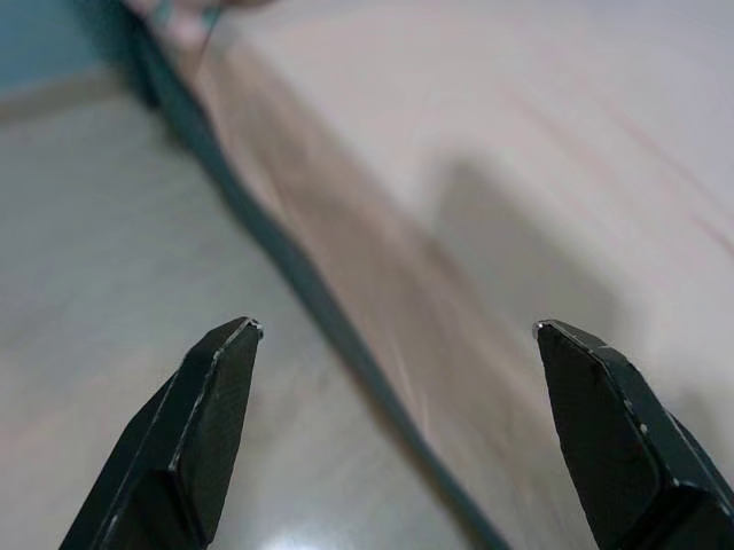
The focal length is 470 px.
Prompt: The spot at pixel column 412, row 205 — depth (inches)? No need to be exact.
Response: The camera is 18 in from the spot at pixel column 412, row 205.

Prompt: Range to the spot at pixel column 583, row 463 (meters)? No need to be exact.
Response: About 0.09 m.

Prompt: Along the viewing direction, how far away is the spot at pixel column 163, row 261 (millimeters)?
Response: About 887 mm.

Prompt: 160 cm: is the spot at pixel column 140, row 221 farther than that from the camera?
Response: No

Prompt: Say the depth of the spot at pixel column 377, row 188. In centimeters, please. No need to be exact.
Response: 49 cm, roughly.

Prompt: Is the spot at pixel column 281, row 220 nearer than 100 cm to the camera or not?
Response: Yes

